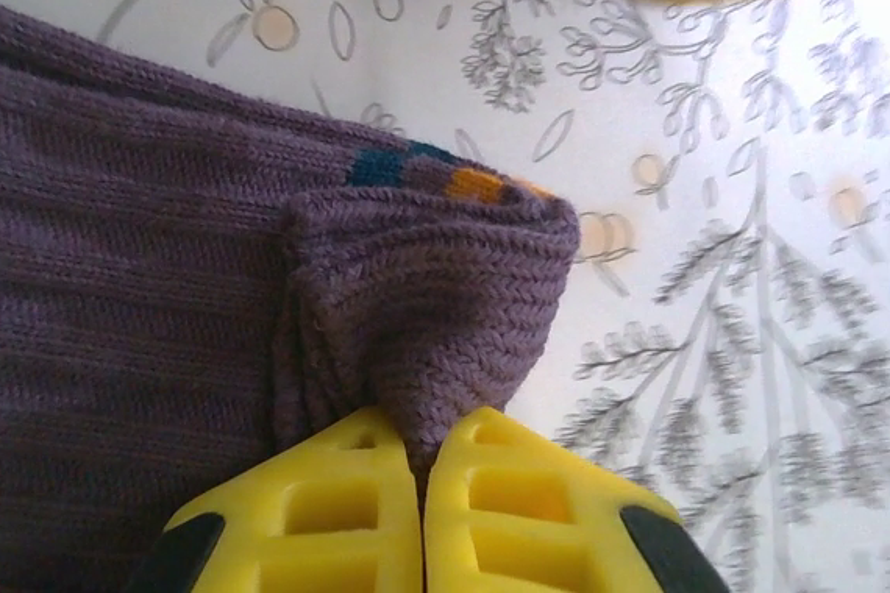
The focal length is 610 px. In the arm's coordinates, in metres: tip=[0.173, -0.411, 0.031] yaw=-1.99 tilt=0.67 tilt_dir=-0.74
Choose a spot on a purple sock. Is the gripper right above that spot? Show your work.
Purple sock: at (92, 312)
Where the gripper would land: (400, 427)
Gap right in the image: about -0.050 m
Gap up in the image: about 0.021 m
Image right, in the arm's axes = (cos(yaw), sin(yaw)) = (cos(-1.99), sin(-1.99)) = (-0.407, -0.913)
Image up, in the arm's axes = (-sin(yaw), cos(yaw)) = (0.913, -0.407)
Move = gap right * image right + gap up * image up = -0.050 * (-0.407, -0.913) + 0.021 * (0.913, -0.407) = (0.040, 0.037) m
Goal = tip + move = (0.173, -0.411) + (0.040, 0.037) = (0.213, -0.374) m
Distance to move = sqrt(0.040^2 + 0.037^2) = 0.054 m
Lined up (within 0.02 m)? 0.054 >= 0.02, so no
